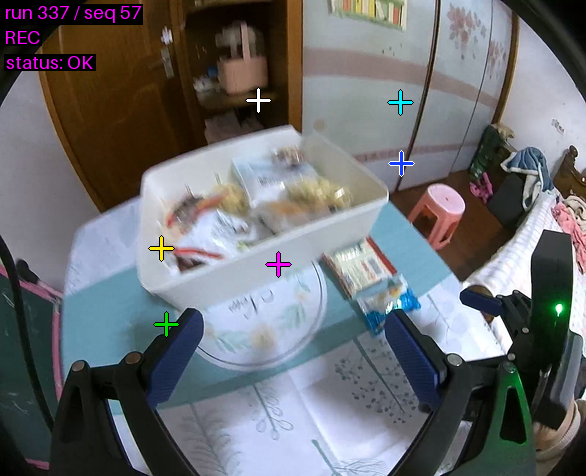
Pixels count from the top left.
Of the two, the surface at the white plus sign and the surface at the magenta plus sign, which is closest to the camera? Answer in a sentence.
That would be the surface at the magenta plus sign.
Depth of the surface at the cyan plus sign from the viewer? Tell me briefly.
84.9 centimetres, roughly.
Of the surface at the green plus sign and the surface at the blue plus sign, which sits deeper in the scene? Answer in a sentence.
The surface at the blue plus sign, it's more distant.
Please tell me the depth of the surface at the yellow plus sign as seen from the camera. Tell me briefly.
Close to 29.1 centimetres.
